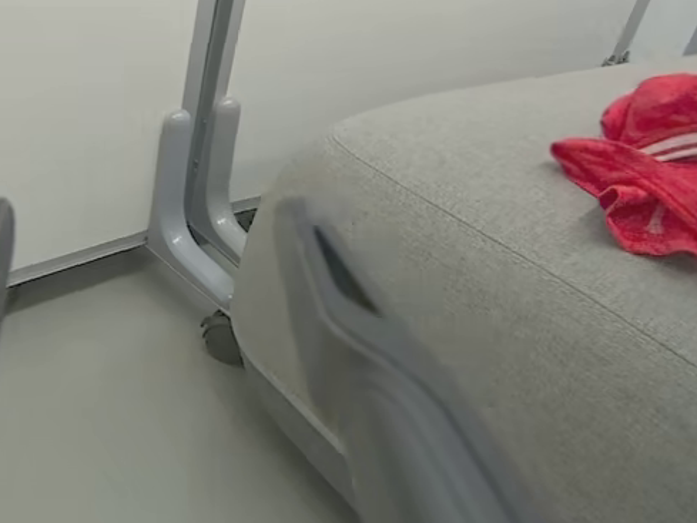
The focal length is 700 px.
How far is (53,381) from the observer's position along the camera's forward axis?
0.707m

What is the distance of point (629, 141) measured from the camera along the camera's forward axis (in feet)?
1.761

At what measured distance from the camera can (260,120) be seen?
888 mm

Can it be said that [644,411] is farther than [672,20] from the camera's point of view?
No

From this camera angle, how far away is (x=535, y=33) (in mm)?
1278

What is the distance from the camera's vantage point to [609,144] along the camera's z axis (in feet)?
1.691

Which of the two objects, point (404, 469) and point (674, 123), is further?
point (674, 123)

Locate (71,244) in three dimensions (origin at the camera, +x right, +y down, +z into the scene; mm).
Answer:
(-309, -15, 748)

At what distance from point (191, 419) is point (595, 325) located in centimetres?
42.6

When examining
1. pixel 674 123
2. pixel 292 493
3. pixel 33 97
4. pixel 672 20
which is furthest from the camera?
pixel 672 20

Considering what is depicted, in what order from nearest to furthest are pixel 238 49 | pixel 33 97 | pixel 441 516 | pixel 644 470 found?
1. pixel 441 516
2. pixel 644 470
3. pixel 33 97
4. pixel 238 49

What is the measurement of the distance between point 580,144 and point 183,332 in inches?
19.35

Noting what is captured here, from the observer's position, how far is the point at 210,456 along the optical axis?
0.697 meters

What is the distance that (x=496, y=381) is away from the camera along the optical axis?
47.8cm

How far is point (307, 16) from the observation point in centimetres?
84.3

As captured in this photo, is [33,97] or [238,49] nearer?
[33,97]

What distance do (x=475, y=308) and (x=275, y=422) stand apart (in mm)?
278

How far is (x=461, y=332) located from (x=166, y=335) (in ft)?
1.414

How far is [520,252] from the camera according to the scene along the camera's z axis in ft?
1.585

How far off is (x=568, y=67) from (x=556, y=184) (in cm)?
101.8

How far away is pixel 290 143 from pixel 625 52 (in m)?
0.958

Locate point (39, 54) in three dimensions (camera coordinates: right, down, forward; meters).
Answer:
(-0.281, -0.189, 0.585)

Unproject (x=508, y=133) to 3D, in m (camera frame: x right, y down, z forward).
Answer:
(0.123, -0.103, 0.589)
